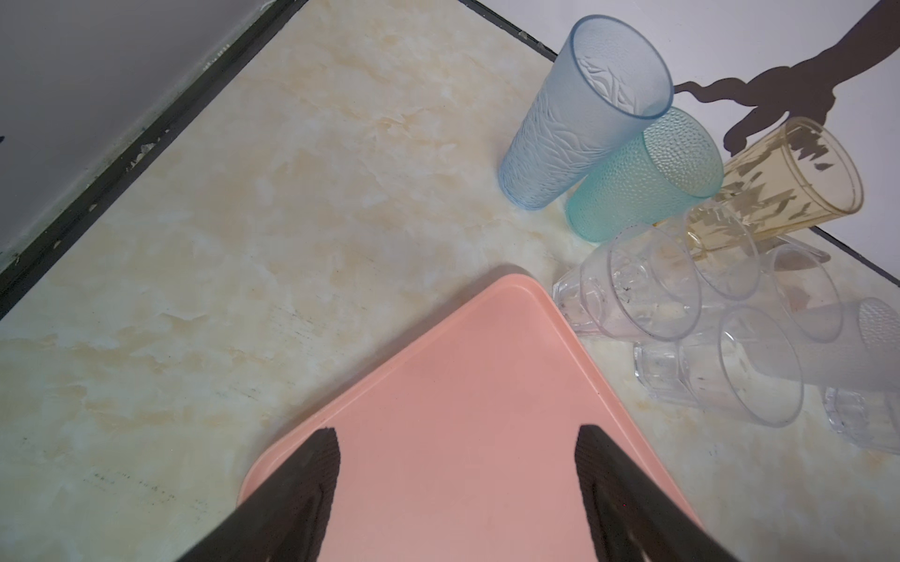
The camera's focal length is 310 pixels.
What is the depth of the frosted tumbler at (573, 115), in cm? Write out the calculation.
Actual span ~ 7.1 cm
Edge pixels: (536, 96), (624, 142)
Apparent span = sqrt((624 - 536)**2 + (142 - 96)**2) = 99 px
Distance = focal length * actual span / apparent span = 310 * 7.1 / 99 = 22.2 cm
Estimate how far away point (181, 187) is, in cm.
24.2
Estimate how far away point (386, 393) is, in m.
0.241
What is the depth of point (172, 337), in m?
0.214
